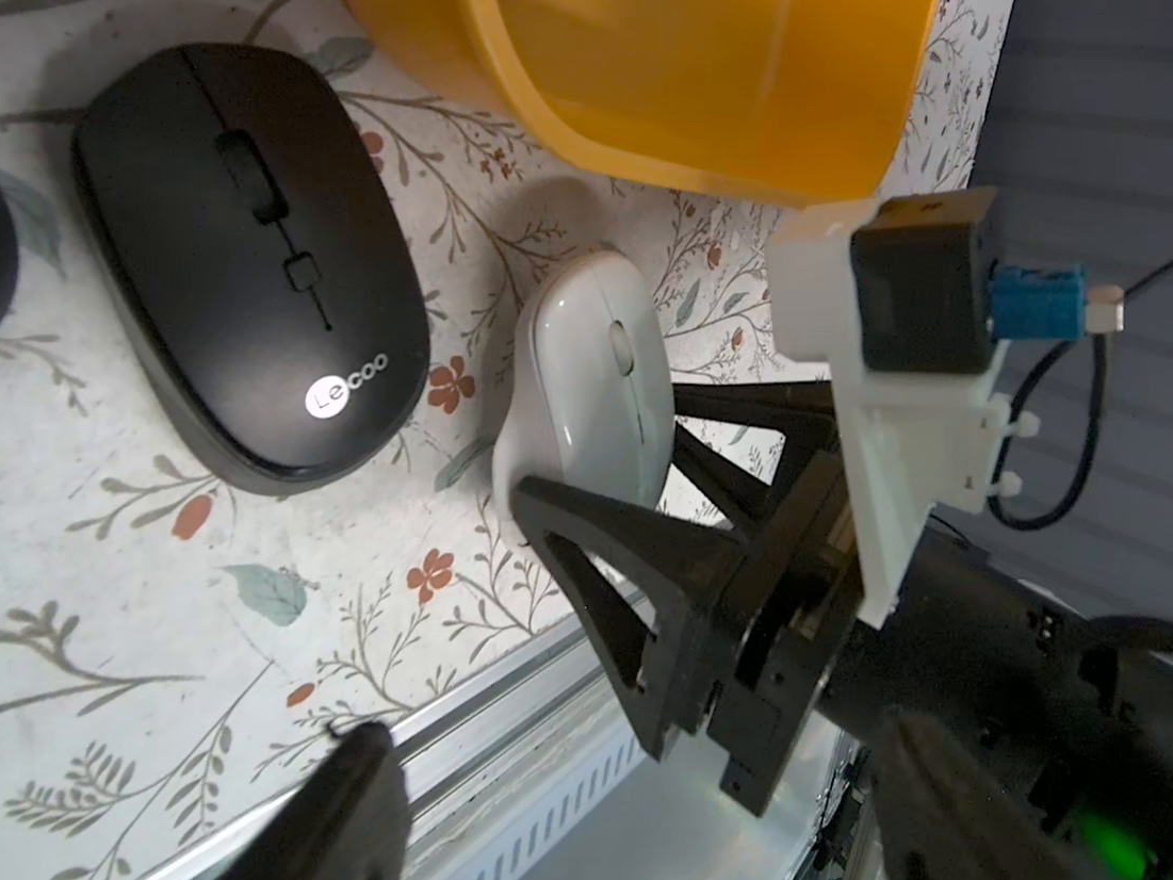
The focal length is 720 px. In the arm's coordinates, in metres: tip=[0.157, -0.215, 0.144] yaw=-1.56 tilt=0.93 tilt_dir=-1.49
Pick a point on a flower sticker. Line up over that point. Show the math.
Flower sticker: pixel (426, 577)
Going straight down, the gripper lands at: (242, 478)
Gap right in the image: about 0.056 m
Gap up in the image: about -0.076 m
Image right, in the arm's axes = (cos(yaw), sin(yaw)) = (cos(-1.56), sin(-1.56)) = (0.011, -1.000)
Image up, in the arm's axes = (-sin(yaw), cos(yaw)) = (1.000, 0.011)
Move = gap right * image right + gap up * image up = 0.056 * (0.011, -1.000) + (-0.076) * (1.000, 0.011) = (-0.075, -0.057) m
Goal = tip + move = (0.157, -0.215) + (-0.075, -0.057) = (0.082, -0.272) m
Distance to move = sqrt((-0.075)^2 + (-0.057)^2) = 0.094 m
Lined up to begin with (within 0.02 m)? 0.094 >= 0.02, so no
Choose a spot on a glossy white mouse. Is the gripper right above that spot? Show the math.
Glossy white mouse: pixel (589, 413)
Going straight down, the gripper lands at: (242, 478)
Gap right in the image: about 0.083 m
Gap up in the image: about -0.013 m, ignoring height (the point only appears above the landing spot because of the viewpoint)
Image right, in the arm's axes = (cos(yaw), sin(yaw)) = (cos(-1.56), sin(-1.56)) = (0.011, -1.000)
Image up, in the arm's axes = (-sin(yaw), cos(yaw)) = (1.000, 0.011)
Move = gap right * image right + gap up * image up = 0.083 * (0.011, -1.000) + (-0.013) * (1.000, 0.011) = (-0.012, -0.083) m
Goal = tip + move = (0.157, -0.215) + (-0.012, -0.083) = (0.145, -0.298) m
Distance to move = sqrt((-0.012)^2 + (-0.083)^2) = 0.084 m
Lined up (within 0.02 m)? 0.084 >= 0.02, so no
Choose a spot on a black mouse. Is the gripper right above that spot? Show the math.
Black mouse: pixel (234, 196)
Going straight down, the gripper lands at: (242, 478)
Gap right in the image: about 0.011 m
Gap up in the image: about 0.055 m
Image right, in the arm's axes = (cos(yaw), sin(yaw)) = (cos(-1.56), sin(-1.56)) = (0.011, -1.000)
Image up, in the arm's axes = (-sin(yaw), cos(yaw)) = (1.000, 0.011)
Move = gap right * image right + gap up * image up = 0.011 * (0.011, -1.000) + 0.055 * (1.000, 0.011) = (0.055, -0.010) m
Goal = tip + move = (0.157, -0.215) + (0.055, -0.010) = (0.212, -0.225) m
Distance to move = sqrt(0.055^2 + (-0.010)^2) = 0.056 m
Lined up (within 0.02 m)? 0.056 >= 0.02, so no
